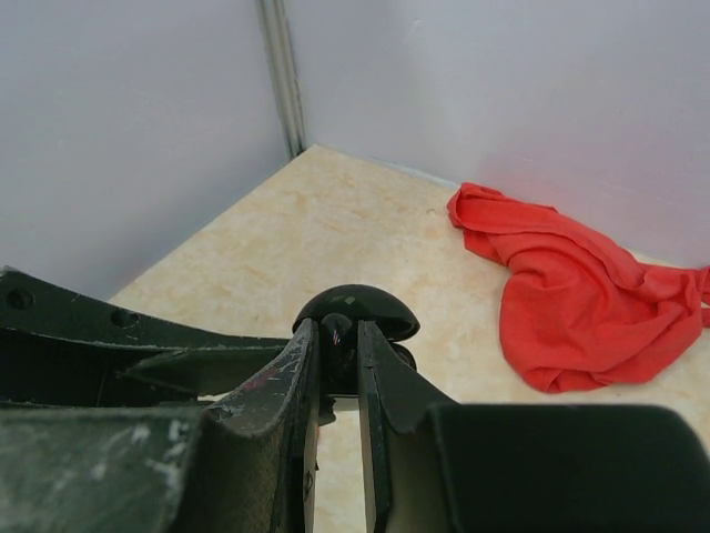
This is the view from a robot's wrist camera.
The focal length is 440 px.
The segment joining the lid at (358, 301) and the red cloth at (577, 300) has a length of 15.9 inches.
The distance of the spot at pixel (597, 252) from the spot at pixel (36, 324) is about 20.8 inches.
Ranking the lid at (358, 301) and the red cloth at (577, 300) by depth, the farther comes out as the red cloth.
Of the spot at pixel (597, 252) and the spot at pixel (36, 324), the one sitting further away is the spot at pixel (597, 252).
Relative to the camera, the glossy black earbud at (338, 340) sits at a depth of 5.7 inches.
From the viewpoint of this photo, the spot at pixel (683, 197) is 21.5 inches away.
